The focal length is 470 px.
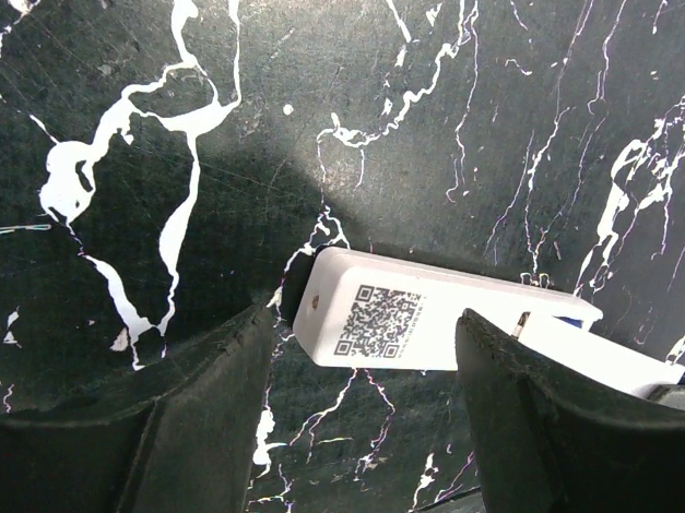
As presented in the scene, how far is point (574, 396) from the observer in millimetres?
77

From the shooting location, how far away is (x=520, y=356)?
0.100 metres

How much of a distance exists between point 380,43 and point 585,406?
0.360 feet

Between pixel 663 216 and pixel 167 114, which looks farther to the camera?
pixel 663 216

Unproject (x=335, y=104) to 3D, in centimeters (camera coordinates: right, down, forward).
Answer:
(-0.2, -4.4, 13.8)

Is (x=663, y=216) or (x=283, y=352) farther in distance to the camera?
(x=663, y=216)

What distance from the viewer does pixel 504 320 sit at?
0.181m

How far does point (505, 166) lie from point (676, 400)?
112 mm

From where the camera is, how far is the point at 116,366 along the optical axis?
145 mm

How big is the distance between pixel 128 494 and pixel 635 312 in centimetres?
29.4

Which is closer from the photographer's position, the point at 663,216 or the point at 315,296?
the point at 315,296

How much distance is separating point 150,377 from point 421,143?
108 millimetres

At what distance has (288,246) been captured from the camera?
5.98 inches

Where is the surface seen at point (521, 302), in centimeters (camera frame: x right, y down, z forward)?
(7.1, 1.8, 18.4)

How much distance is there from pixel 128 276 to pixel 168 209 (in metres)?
0.023

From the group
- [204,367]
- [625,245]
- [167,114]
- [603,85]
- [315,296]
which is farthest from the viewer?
[625,245]

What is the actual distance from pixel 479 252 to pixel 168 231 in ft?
0.391

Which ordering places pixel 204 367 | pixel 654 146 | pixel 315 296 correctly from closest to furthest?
pixel 204 367
pixel 315 296
pixel 654 146

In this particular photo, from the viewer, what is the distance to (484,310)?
0.174 m

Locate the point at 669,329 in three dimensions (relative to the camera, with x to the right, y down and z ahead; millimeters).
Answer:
(222, 49, 306)

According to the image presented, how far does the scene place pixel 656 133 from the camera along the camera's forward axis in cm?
20.8

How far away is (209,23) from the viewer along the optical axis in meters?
0.115

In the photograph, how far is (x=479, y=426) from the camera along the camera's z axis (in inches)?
4.56
